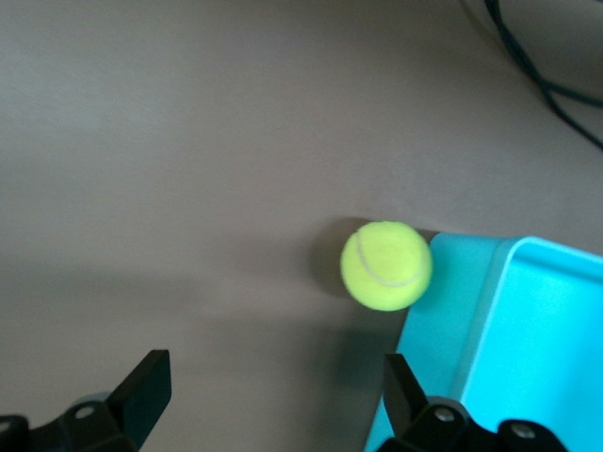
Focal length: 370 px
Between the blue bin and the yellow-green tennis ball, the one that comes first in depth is the yellow-green tennis ball.
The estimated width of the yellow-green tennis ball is 2.6 inches.
